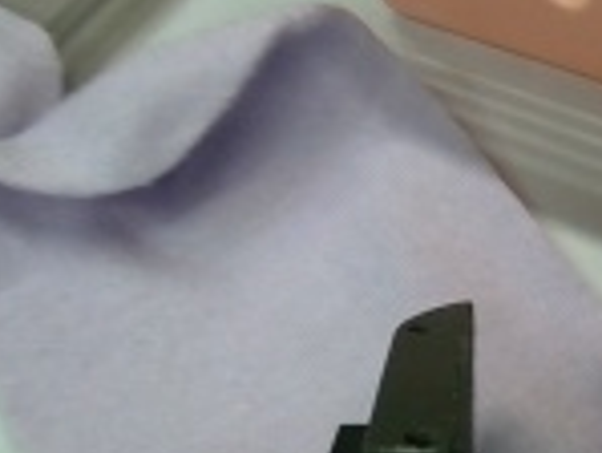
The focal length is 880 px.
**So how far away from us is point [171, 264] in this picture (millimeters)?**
136 mm

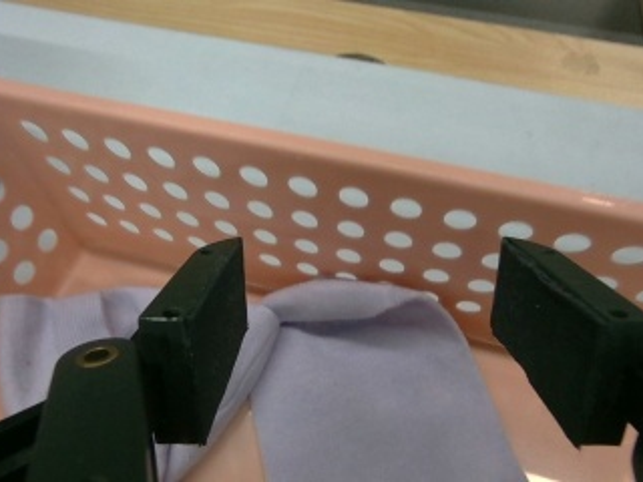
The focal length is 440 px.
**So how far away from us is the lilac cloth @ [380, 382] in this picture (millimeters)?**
156 mm

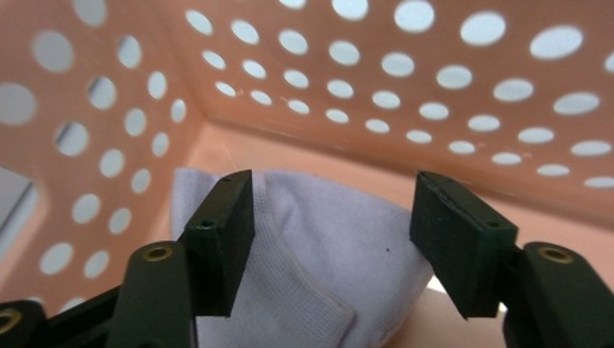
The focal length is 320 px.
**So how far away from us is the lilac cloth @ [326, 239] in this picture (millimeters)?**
89 mm

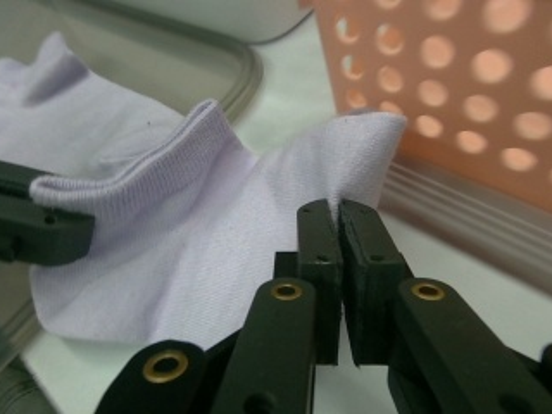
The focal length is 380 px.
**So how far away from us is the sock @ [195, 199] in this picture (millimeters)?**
134 mm

